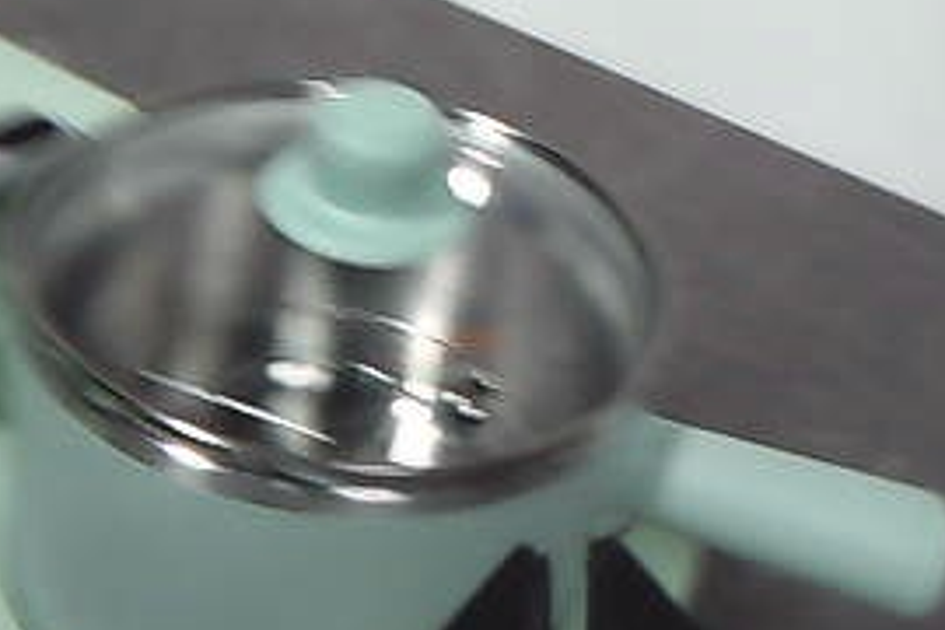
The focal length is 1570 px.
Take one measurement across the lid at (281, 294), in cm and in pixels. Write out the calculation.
Actual size ≈ 15.4 cm
Endpoints: (15, 294), (652, 294)
Apparent size = 652 - 15 = 637 px
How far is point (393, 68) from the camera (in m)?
0.774
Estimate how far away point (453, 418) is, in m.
0.437
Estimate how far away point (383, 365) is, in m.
0.444
